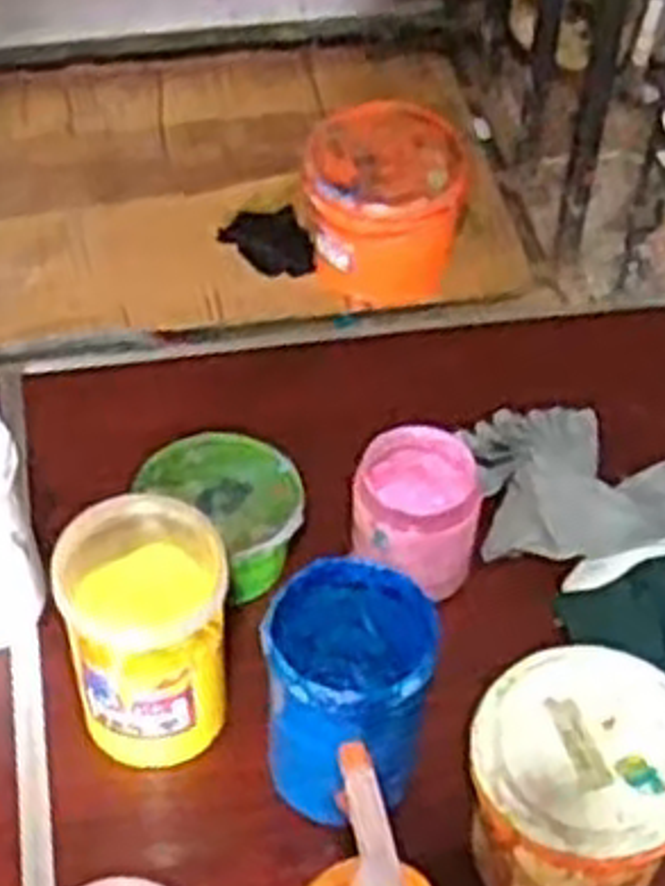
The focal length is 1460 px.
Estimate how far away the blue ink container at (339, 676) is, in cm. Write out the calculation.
Opposite edges: (339, 556), (339, 828)
Actual size: about 15.9 cm
Apparent size = 828 - 556 = 272 px
Distance = focal length * actual size / apparent size = 1460 * 15.9 / 272 = 85.3 cm
